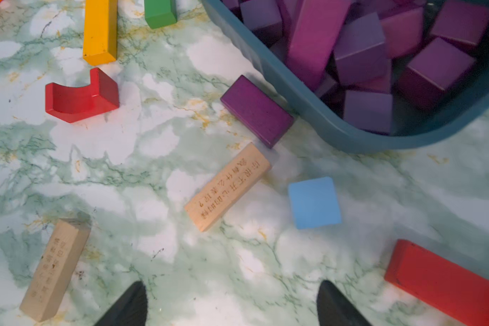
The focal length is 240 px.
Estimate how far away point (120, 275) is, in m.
0.202
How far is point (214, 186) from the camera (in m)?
0.192
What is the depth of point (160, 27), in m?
0.249
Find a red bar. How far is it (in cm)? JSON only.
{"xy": [446, 288], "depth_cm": 15.1}
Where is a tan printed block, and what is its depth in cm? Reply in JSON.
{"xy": [227, 187], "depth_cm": 19.1}
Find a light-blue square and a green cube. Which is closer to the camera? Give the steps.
Light-blue square: at (315, 203), depth ≈ 16.1 cm
Green cube: at (160, 6), depth ≈ 23.6 cm
Depths: 16.1 < 23.6
Closer to the camera: light-blue square
